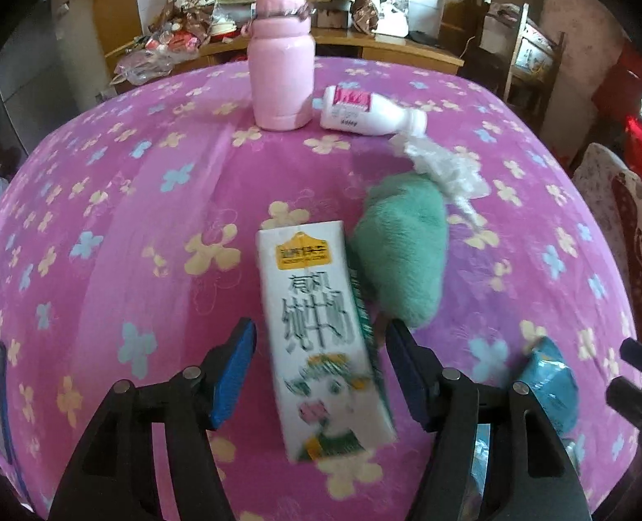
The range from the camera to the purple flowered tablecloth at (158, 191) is 8 inches.
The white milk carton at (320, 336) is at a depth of 4 inches.
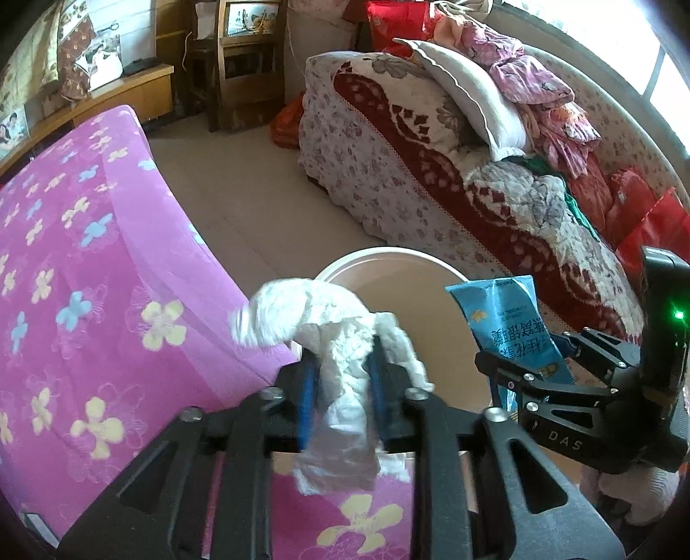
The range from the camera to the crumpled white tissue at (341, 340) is 4 inches.
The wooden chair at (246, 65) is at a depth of 37 inches.
